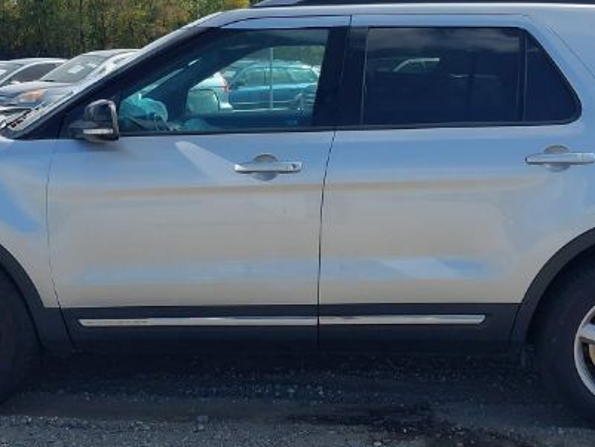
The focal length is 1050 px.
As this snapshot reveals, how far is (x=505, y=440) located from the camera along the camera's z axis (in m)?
4.80

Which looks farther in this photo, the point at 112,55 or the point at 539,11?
the point at 112,55

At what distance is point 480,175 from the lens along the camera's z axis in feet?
15.4

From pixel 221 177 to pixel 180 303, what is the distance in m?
0.62

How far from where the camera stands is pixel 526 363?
5660mm

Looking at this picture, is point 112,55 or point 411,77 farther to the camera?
point 112,55

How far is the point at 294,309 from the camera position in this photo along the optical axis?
4.82 m

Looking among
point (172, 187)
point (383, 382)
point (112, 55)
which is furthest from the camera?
point (112, 55)

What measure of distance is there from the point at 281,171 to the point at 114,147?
0.78 meters

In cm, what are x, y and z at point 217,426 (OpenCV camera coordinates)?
(-38, 96, 495)

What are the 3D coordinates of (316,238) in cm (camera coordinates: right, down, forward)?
(9, 7, 474)

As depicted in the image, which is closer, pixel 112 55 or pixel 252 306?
pixel 252 306

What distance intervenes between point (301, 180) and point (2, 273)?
1490 mm

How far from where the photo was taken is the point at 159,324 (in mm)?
4874

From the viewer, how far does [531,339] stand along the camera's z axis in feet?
16.4

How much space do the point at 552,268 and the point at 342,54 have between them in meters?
1.38

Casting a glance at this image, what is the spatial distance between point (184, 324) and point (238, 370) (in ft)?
3.32

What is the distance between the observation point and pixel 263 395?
5414 millimetres

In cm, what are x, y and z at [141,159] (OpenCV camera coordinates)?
(-71, -29, 479)

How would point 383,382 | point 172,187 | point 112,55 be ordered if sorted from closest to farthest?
1. point 172,187
2. point 383,382
3. point 112,55

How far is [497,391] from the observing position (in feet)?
18.0

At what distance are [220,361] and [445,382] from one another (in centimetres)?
127

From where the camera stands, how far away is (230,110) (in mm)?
4931
